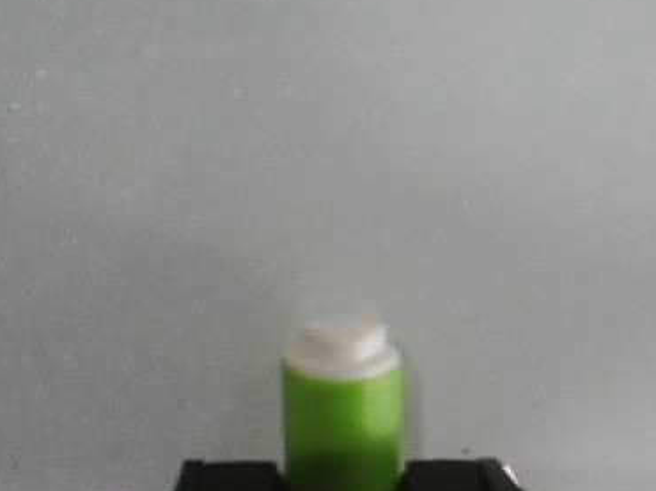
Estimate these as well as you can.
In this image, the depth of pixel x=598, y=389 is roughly 12.7 cm.
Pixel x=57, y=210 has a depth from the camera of 11.8 cm.
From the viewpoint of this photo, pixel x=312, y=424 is 10.2 cm away.
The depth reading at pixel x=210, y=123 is 11.7 cm.
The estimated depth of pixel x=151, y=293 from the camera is 12.1 cm.
